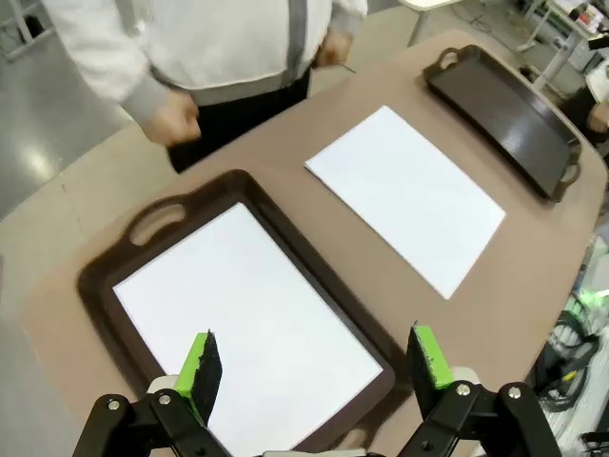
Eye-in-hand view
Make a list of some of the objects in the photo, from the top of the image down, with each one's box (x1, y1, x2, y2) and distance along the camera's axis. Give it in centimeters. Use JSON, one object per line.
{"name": "black cable", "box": [450, 4, 492, 34], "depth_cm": 249.4}
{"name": "dark brown tray", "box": [423, 45, 580, 202], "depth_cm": 64.1}
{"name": "white paper sheet", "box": [305, 107, 504, 299], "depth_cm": 51.4}
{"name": "dark brown tray", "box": [77, 170, 410, 452], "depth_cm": 40.0}
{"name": "white paper sheet", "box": [114, 204, 382, 457], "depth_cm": 39.9}
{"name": "black cable", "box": [571, 291, 593, 333], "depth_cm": 63.4}
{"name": "black cable", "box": [534, 310, 590, 412], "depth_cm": 53.7}

